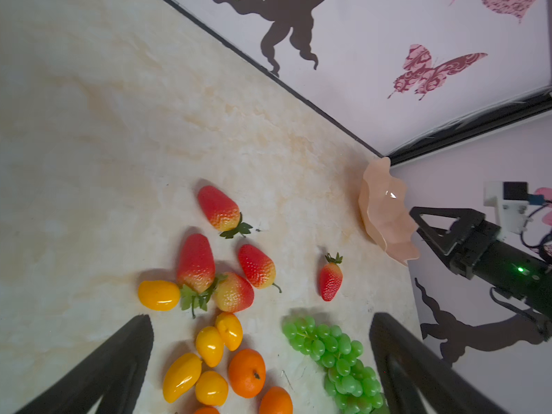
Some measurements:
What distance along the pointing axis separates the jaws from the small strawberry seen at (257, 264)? 162 millimeters
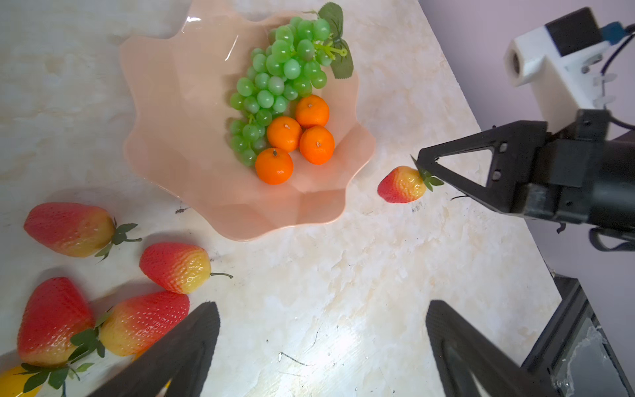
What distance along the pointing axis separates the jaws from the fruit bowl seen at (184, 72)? 197 millimeters
